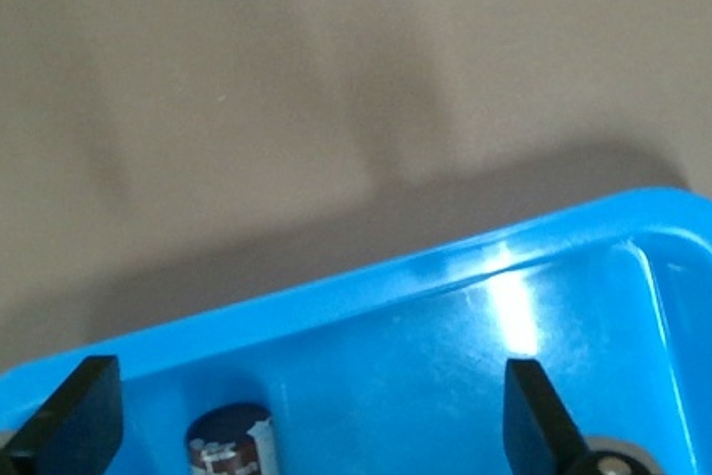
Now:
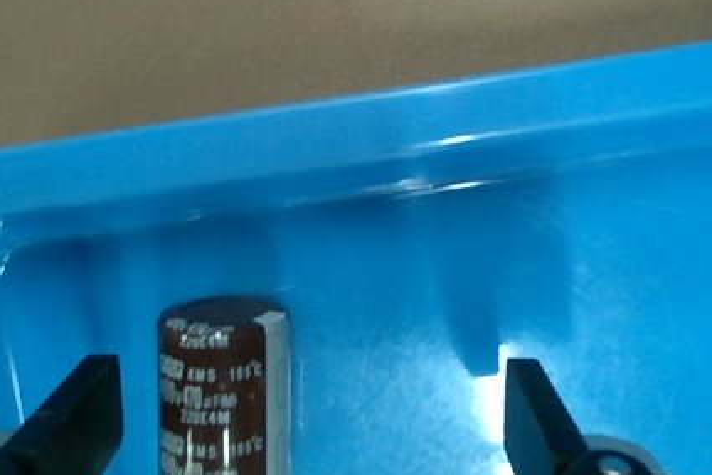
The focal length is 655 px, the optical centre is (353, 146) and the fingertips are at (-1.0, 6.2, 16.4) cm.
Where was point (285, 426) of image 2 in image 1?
out of view
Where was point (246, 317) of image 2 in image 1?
[242, 431]
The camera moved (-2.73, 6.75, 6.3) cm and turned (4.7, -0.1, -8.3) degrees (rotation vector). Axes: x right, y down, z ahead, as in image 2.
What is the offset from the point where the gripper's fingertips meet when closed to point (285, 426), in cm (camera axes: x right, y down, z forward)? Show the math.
Match in image 1: out of view, so can't triangulate
Depth by eye ≈ 14.7 cm
Right of the camera = (x - centre x) · depth / focal length = (285 - 353) · 14.7 / 655 = -1.5 cm
Down from the camera = (y - centre y) · depth / focal length = (426 - 146) · 14.7 / 655 = 6.3 cm
Offset = (right, down, depth) - fingertips = (-1.5, 6.3, 14.7) - (-1.0, 6.2, 16.4) = (-0.5, 0.1, -1.7) cm
Would closing now pinch that exact spot? yes
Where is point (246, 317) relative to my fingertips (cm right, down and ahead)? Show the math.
Match in image 1: (242, 431)
Lens distortion: small
With the camera's turn undone = (242, 431) rotated by (-4.7, 0.1, 8.3) degrees = (193, 477)
Parallax in y = 477 - 317 = 160 px
Pixels from centre = 477 - 146 = 331 px
Depth = (focal length · move down - pixels from centre · move ahead) / parallax = (655 · 6.75 - 331 · 6.3) / 160 = (4421.25 - 2085.3) / 160 = 2335.95 / 160 = 14.6 cm
Right of the camera = (x - centre x) · depth / focal length = (246 - 353) · 14.6 / 655 = -2.4 cm
Down from the camera = (y - centre y) · depth / focal length = (317 - 146) · 14.6 / 655 = 3.8 cm
Offset = (right, down, depth) - fingertips = (-2.4, 3.8, 14.6) - (-1.0, 6.2, 16.4) = (-1.4, -2.4, -1.8) cm
Would closing now pinch that exact spot? no
